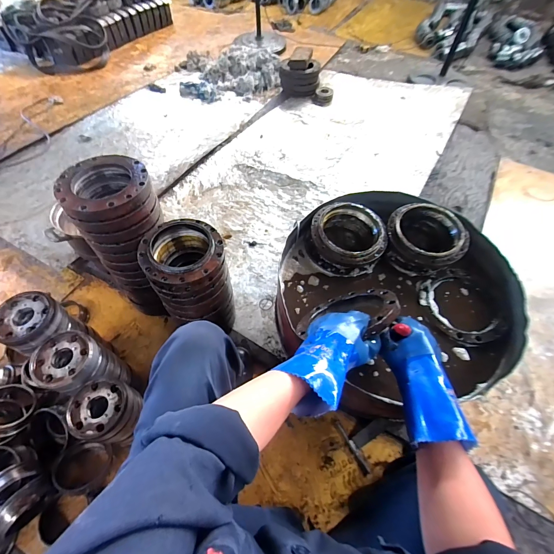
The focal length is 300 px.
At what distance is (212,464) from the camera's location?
274 mm

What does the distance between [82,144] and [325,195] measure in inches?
50.49

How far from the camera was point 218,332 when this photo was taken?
0.538m

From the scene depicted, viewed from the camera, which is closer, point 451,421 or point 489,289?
point 451,421

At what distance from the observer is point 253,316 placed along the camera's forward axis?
3.297 feet

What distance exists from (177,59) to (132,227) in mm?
2040

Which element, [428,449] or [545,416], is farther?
[545,416]

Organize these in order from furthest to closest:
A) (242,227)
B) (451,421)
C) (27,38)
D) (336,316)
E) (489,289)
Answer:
(27,38), (242,227), (489,289), (336,316), (451,421)

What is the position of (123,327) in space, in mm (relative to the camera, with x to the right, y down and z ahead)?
(-524, 170, 1008)

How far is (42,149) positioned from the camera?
1.520 m

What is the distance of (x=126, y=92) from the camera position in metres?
1.854

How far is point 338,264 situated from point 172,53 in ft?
7.610

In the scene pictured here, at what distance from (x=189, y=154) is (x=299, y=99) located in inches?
31.45

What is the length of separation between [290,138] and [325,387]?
153.7 cm

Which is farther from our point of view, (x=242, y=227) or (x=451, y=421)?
(x=242, y=227)

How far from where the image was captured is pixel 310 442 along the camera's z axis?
83.5 cm

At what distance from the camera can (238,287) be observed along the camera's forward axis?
1075 mm

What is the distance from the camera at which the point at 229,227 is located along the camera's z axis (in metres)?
1.250

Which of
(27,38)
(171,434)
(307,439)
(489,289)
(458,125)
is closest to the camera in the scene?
(171,434)

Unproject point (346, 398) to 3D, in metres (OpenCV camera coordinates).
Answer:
(0.160, 0.281, 0.686)

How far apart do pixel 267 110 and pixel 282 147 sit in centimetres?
32.8

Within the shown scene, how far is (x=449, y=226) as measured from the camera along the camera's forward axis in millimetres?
789

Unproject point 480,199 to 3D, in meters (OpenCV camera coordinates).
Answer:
(0.959, -0.364, 1.399)
